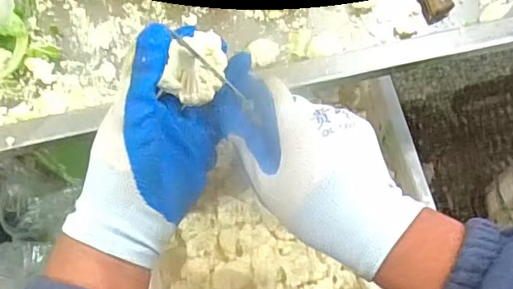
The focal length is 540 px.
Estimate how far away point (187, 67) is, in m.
0.387
